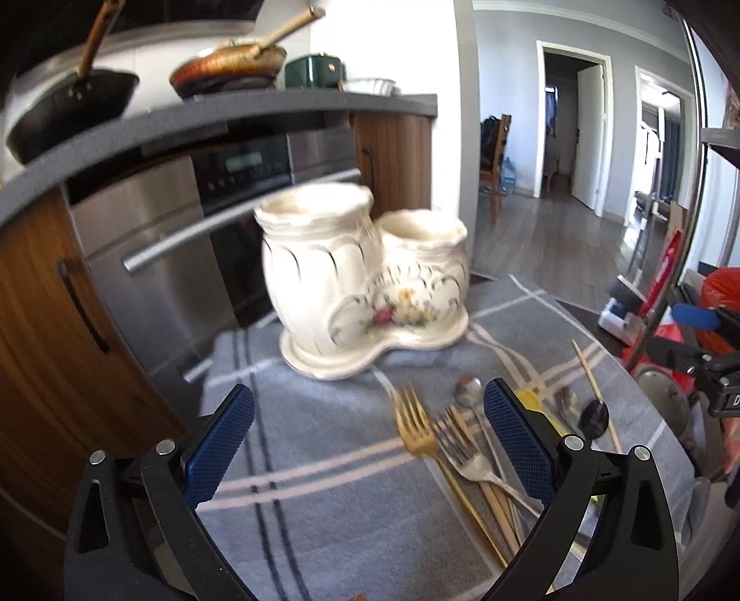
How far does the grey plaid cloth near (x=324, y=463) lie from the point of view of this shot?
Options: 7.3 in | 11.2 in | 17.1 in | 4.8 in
7.3 in
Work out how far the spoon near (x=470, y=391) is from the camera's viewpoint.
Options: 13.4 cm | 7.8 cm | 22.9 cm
22.9 cm
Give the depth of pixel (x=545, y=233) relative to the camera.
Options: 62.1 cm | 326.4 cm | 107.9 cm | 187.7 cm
187.7 cm
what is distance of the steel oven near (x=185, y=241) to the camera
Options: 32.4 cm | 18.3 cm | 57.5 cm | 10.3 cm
32.4 cm
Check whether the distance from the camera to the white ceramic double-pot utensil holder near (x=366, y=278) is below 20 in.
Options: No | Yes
Yes
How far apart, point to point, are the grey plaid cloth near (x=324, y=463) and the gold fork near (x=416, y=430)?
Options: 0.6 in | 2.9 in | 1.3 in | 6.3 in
2.9 in
